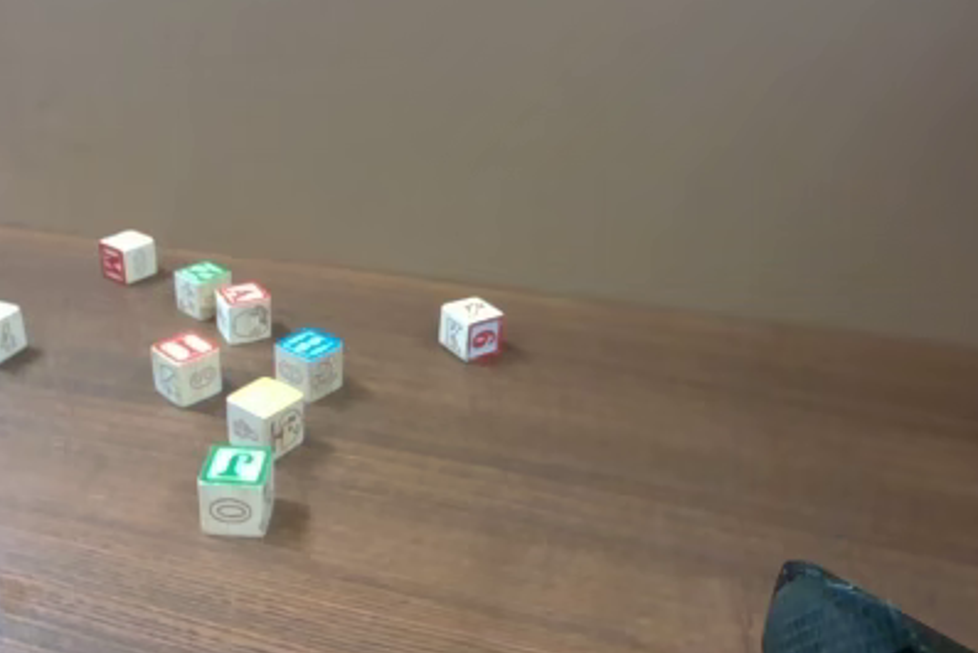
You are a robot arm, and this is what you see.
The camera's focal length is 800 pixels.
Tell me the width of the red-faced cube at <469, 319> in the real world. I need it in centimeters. It measures about 4.0 cm.
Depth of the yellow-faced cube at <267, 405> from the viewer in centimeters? I'd say 41.5 cm.
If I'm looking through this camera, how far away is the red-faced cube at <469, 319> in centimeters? About 51.7 cm.
